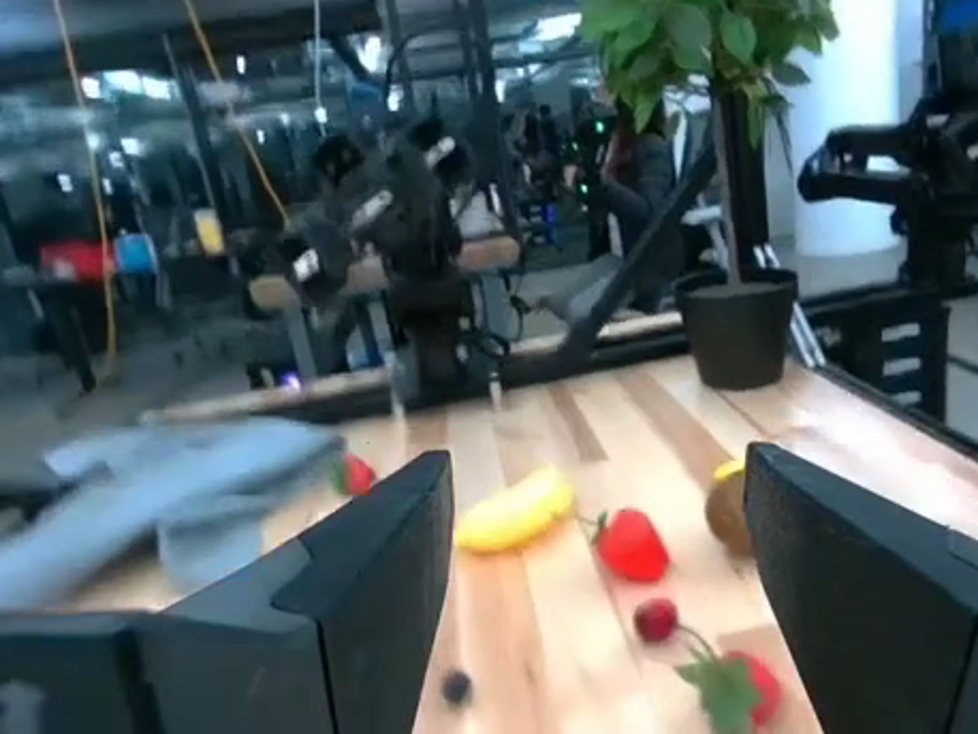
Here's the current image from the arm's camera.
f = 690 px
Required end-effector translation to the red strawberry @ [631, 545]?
1.9 inches right, then 7.4 inches down, then 9.8 inches forward.
